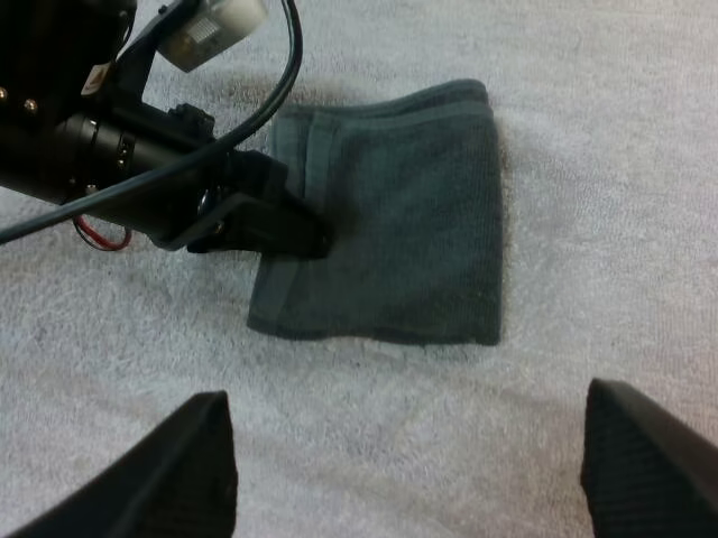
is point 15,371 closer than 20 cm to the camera no
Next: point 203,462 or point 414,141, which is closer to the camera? Point 203,462 is in front.
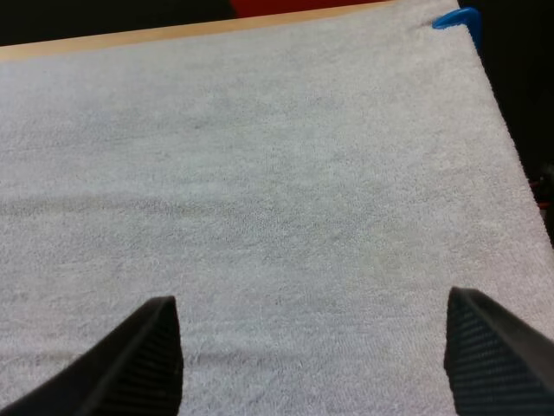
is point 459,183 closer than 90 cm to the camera yes
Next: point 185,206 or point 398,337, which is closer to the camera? Point 398,337 is in front.
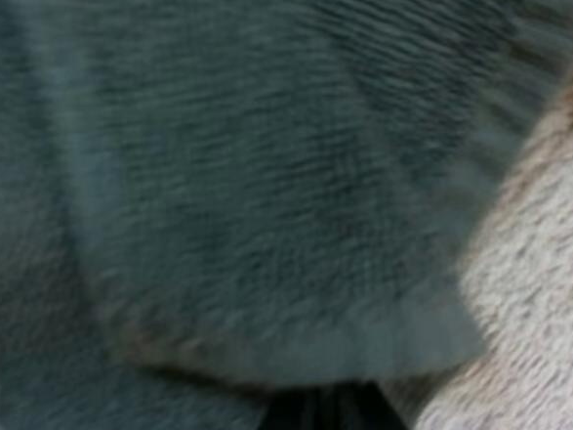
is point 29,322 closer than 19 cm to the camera yes
